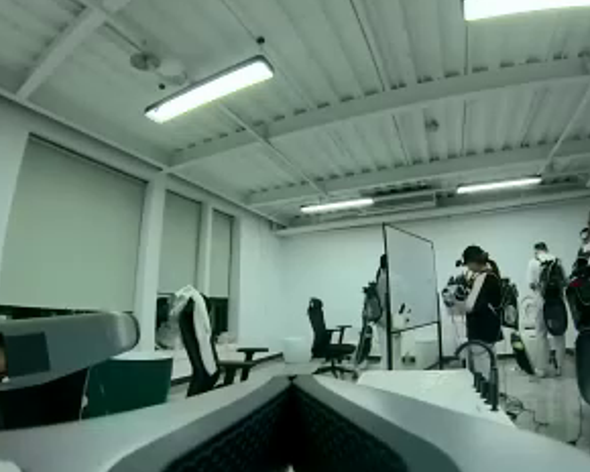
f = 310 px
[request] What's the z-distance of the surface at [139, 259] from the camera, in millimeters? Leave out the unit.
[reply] 3512
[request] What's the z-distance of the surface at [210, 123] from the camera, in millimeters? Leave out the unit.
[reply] 3039
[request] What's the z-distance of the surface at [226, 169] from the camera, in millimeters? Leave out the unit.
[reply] 4176
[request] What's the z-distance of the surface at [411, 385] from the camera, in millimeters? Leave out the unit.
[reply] 1768
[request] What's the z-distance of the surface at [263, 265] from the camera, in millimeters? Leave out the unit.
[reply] 5392
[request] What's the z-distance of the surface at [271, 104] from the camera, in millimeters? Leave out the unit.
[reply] 2763
